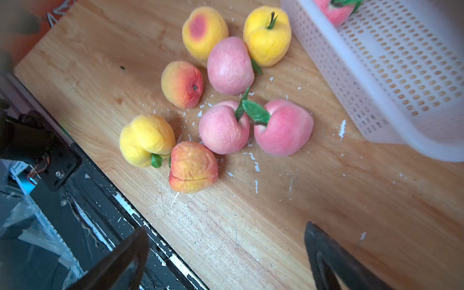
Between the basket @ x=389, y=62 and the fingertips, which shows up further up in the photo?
the basket @ x=389, y=62
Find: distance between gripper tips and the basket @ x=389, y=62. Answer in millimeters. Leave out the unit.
354
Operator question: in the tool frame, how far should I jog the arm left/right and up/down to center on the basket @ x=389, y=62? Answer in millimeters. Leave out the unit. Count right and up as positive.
[260, 77]
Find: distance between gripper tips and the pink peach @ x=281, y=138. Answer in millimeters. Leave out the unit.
134
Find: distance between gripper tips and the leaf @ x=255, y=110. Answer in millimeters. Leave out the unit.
157
